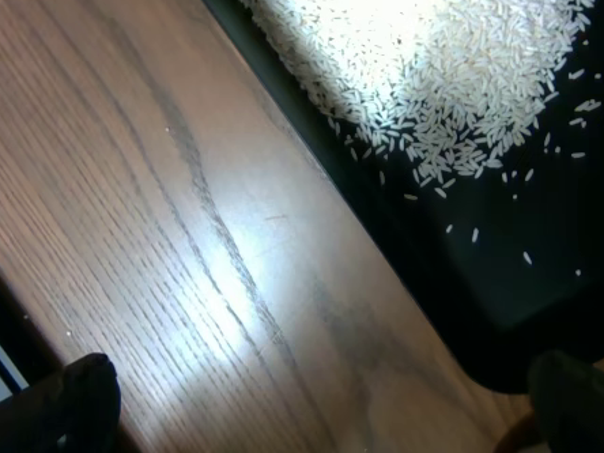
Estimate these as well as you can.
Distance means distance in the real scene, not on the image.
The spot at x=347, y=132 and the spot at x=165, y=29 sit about 0.104 m from each other.
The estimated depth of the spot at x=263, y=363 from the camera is 0.248 m.
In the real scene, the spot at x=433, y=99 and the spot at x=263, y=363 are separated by 0.165 m, point to point.
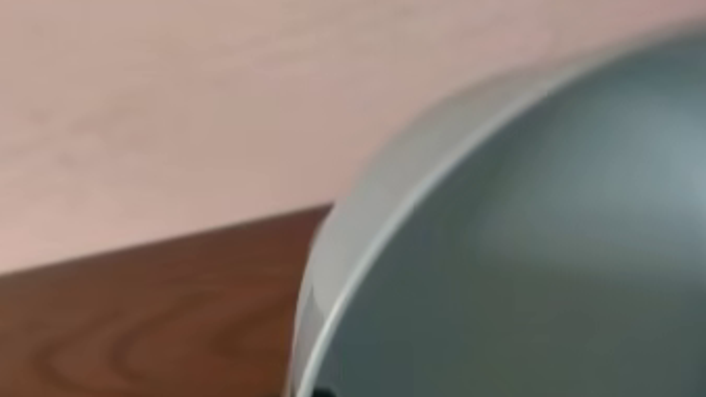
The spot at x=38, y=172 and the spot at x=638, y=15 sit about 0.437 m from each other.
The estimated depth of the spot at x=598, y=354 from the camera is 0.147 m.
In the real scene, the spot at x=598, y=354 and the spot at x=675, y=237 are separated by 0.028 m, point to point.
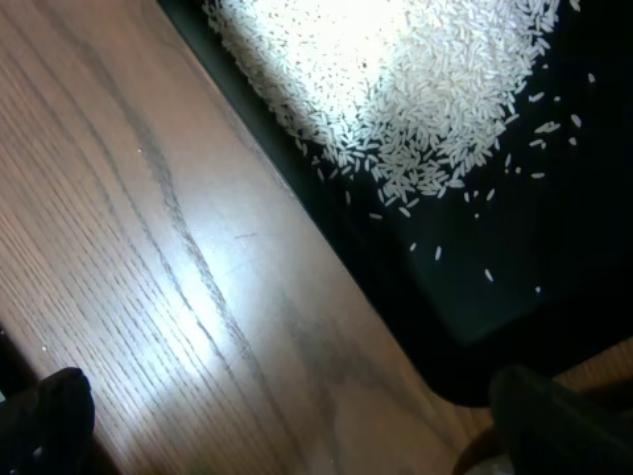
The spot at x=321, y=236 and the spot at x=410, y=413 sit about 0.110 m from each other.
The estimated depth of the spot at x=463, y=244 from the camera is 0.216 m.
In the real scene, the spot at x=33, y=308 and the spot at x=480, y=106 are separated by 0.270 m, point to point.
